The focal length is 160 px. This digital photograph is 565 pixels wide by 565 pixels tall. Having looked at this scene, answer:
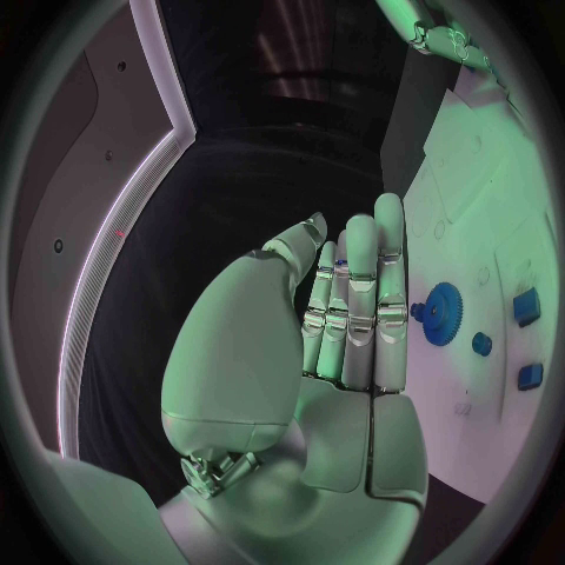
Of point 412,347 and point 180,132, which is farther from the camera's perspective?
point 180,132

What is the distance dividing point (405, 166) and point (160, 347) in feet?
3.419

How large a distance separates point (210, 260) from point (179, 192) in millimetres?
646

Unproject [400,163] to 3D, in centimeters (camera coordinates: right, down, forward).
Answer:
(34.4, -28.2, 34.8)

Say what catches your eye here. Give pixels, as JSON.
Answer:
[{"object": "gear", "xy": [443, 313]}]

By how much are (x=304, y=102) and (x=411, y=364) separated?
120.5 centimetres

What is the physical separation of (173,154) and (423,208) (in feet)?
5.638

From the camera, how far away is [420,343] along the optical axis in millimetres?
176

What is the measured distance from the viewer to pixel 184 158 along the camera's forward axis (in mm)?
1116

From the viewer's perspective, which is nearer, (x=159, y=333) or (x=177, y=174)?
(x=159, y=333)

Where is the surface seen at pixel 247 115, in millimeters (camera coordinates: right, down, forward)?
(-291, -1058, 989)

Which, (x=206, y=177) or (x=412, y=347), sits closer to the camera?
(x=412, y=347)

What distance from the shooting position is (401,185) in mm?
333

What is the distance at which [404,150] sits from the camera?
32.2 centimetres

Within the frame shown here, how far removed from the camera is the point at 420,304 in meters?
0.176

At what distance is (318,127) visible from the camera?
884mm

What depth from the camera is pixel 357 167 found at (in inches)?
28.15

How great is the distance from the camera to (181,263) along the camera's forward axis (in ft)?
2.297
